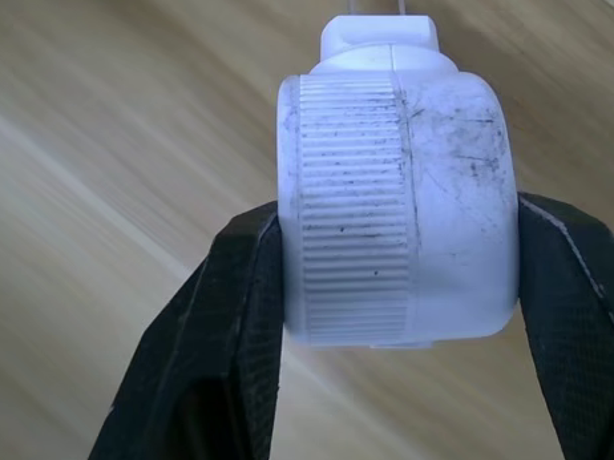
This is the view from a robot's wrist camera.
width of the heater = 0.040m
true length of the heater = 0.067m
